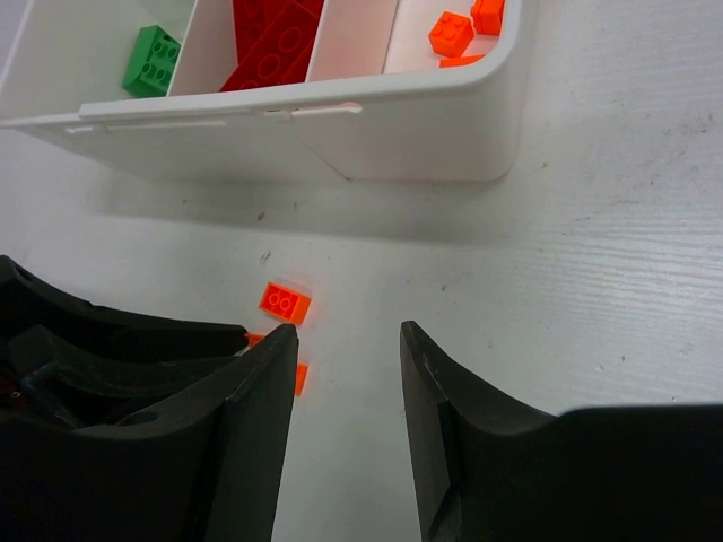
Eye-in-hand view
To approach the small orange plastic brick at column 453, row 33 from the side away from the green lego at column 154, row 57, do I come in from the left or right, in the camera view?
Right.

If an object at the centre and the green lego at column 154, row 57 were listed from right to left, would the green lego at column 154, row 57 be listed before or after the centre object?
After.

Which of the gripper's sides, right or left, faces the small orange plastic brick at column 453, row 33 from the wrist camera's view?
Right.

